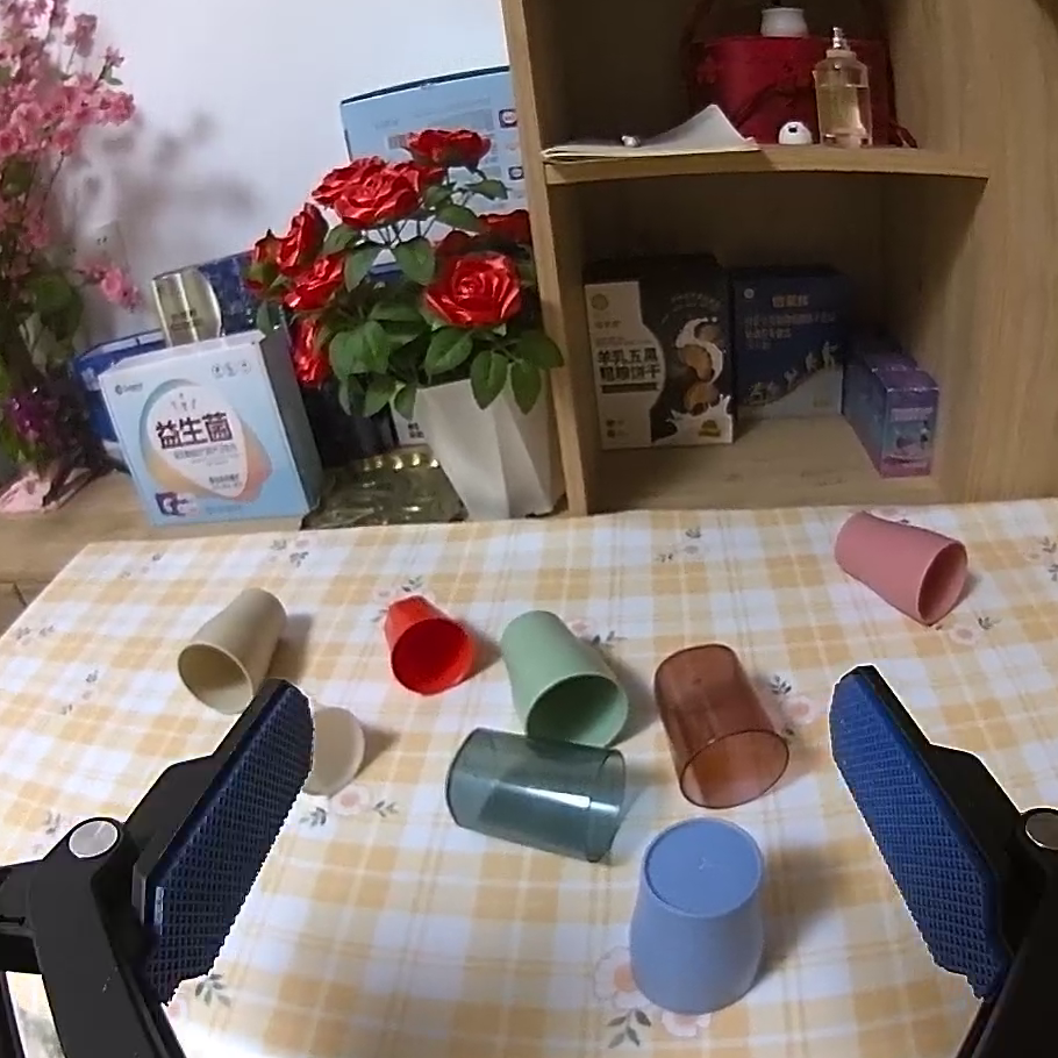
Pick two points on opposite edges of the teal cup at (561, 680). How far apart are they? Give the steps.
Physical size ≈ 6.6 cm
Endpoints: (513, 693), (608, 668)
Size in the image = √((608 - 513)² + (693 - 668)²) = 98 px
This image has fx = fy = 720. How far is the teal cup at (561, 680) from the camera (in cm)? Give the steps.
Depth = focal length × physical size / size in the image = 720 × 6.6 / 98 = 48.5 cm
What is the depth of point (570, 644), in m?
0.489
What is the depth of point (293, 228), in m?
0.631
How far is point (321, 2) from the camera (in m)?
0.808
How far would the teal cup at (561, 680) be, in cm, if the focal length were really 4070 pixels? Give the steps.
Depth = focal length × physical size / size in the image = 4070 × 6.6 / 98 = 274.1 cm
